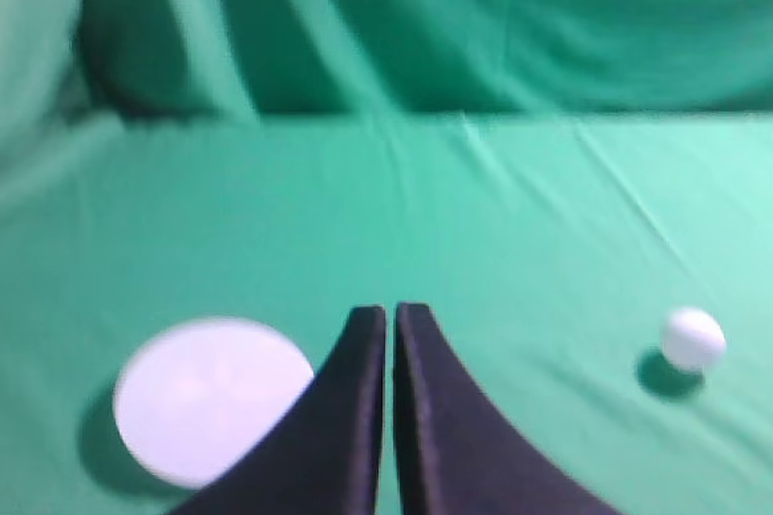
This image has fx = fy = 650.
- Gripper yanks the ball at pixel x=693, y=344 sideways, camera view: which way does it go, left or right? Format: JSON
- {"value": "left"}
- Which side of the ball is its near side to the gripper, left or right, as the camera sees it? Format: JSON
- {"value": "left"}
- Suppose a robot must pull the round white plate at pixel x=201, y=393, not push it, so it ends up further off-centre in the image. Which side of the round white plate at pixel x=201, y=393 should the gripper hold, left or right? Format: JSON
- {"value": "left"}
